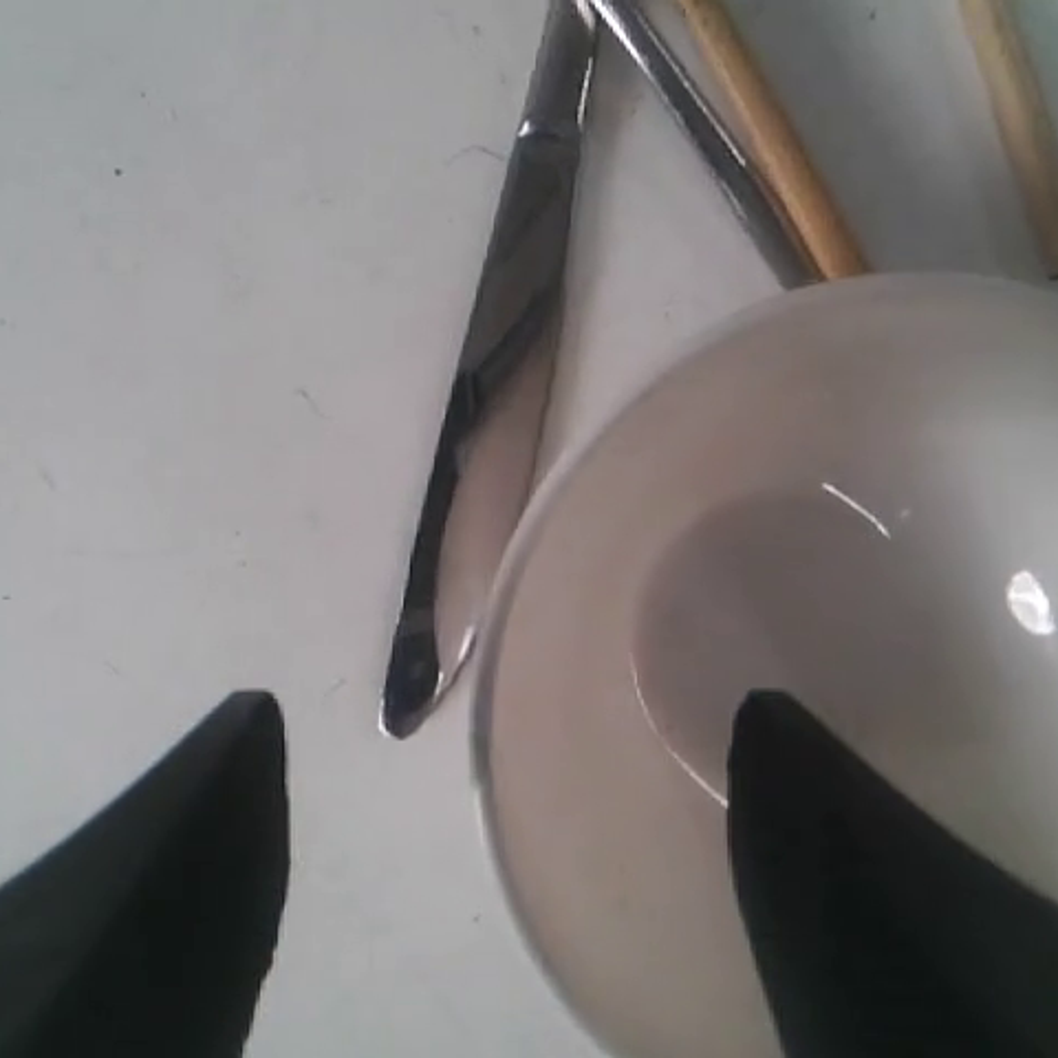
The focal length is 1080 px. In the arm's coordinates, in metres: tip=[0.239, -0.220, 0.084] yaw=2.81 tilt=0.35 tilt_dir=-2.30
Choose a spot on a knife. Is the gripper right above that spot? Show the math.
Knife: pixel (490, 397)
Spot straight below the gripper: (451, 652)
Gap right in the image: about 0.007 m
Gap up in the image: about 0.044 m
Image right, in the arm's axes = (cos(yaw), sin(yaw)) = (cos(2.81), sin(2.81)) = (-0.946, 0.326)
Image up, in the arm's axes = (-sin(yaw), cos(yaw)) = (-0.326, -0.946)
Move = gap right * image right + gap up * image up = 0.007 * (-0.946, 0.326) + 0.044 * (-0.326, -0.946) = (-0.021, -0.039) m
Target = tip + move = (0.239, -0.220) + (-0.021, -0.039) = (0.218, -0.259) m
Length of the move = sqrt((-0.021)^2 + (-0.039)^2) = 0.044 m
Lined up (within 0.02 m)? 0.044 >= 0.02, so no
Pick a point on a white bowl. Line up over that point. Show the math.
White bowl: pixel (876, 574)
Spot straight below the gripper: (451, 652)
Gap right in the image: about 0.071 m
Gap up in the image: about 0.014 m
Image right, in the arm's axes = (cos(yaw), sin(yaw)) = (cos(2.81), sin(2.81)) = (-0.946, 0.326)
Image up, in the arm's axes = (-sin(yaw), cos(yaw)) = (-0.326, -0.946)
Move = gap right * image right + gap up * image up = 0.071 * (-0.946, 0.326) + 0.014 * (-0.326, -0.946) = (-0.072, 0.010) m
Target = tip + move = (0.239, -0.220) + (-0.072, 0.010) = (0.167, -0.210) m
Length of the move = sqrt((-0.072)^2 + 0.010^2) = 0.073 m
Lined up to begin with (within 0.02 m)? 0.073 >= 0.02, so no
